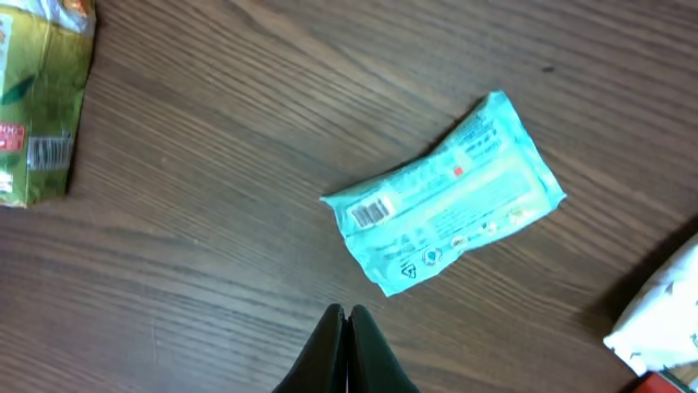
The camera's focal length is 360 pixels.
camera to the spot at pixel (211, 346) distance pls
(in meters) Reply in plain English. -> From the viewpoint of this photo, the spot at pixel (211, 346) is 0.258 m away.
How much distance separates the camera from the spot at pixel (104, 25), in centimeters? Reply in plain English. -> The z-distance from the camera to the spot at pixel (104, 25) is 22.8 cm.
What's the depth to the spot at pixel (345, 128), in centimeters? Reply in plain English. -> The distance between the lens and the spot at pixel (345, 128) is 23.4 cm.
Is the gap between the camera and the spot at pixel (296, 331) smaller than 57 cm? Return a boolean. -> True
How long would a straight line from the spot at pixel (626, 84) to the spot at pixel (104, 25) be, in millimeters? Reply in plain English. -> The straight-line distance between the spot at pixel (626, 84) and the spot at pixel (104, 25) is 341 mm.
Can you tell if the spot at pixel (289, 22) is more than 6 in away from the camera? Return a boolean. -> True
